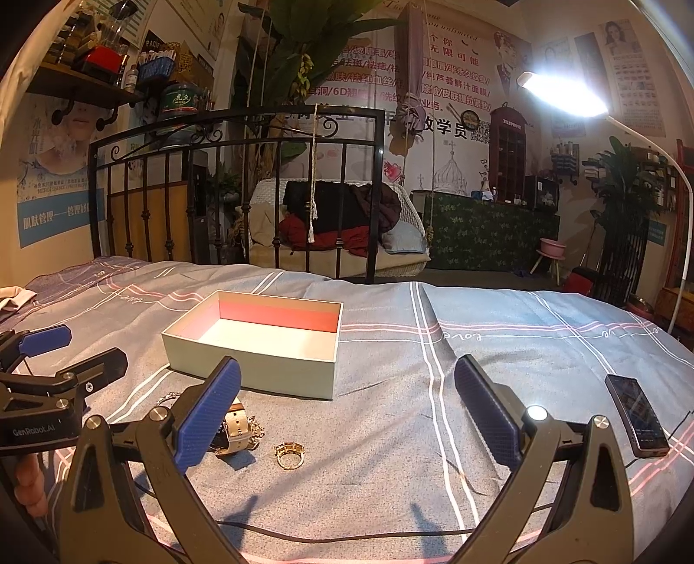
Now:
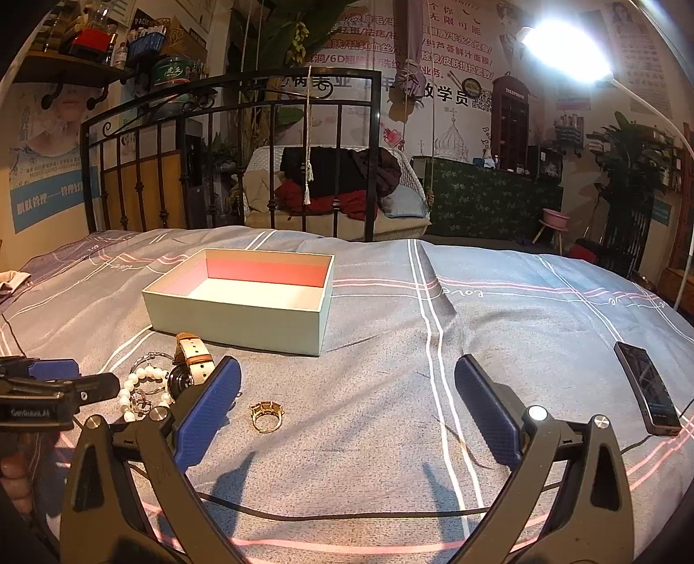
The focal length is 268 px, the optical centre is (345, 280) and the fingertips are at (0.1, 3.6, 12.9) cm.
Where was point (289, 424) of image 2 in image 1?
[310, 462]
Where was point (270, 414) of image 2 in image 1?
[292, 453]
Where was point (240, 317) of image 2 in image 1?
[259, 364]
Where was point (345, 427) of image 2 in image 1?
[360, 464]
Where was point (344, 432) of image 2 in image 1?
[360, 469]
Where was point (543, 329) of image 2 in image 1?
[536, 369]
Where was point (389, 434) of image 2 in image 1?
[399, 469]
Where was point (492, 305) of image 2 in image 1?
[489, 348]
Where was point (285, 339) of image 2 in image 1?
[301, 385]
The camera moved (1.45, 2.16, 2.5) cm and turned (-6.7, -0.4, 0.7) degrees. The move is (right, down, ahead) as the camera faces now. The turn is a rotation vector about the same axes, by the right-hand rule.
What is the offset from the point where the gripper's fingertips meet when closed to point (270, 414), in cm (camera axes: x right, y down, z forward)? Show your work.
Match in image 1: (292, 453)
Lens distortion: large, but it has little effect on this depth
With the camera's turn undone = (292, 453) rotated by (6.7, 0.4, -0.7) degrees = (299, 412)
Disparity in x = 299 - 270 = 29 px
Pixels from centre = 299 - 345 = -46 px
Depth = (focal length * move right - pixels from centre * move ahead) / disparity = (268 * 1.45 - (-46) * 2.5) / 29 = (388.6 - (-115)) / 29 = 503.6 / 29 = 17.4 cm
Right of the camera ~ -5.6 cm
Down from the camera ~ 9.9 cm
Offset = (right, down, depth) - fingertips = (-5.6, 9.9, 17.4) - (0.1, 3.6, 12.9) = (-5.7, 6.3, 4.5) cm
Would the fingertips close on that exact spot? no
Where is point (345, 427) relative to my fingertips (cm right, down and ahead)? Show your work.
Match in image 1: (360, 464)
Lens distortion: too large to triangulate
Depth by eye ~ 15.8 cm
Right of the camera ~ -0.1 cm
Down from the camera ~ 9.7 cm
Offset = (right, down, depth) - fingertips = (-0.1, 9.7, 15.8) - (0.1, 3.6, 12.9) = (-0.2, 6.1, 2.9) cm
Would the fingertips close on that exact spot? no
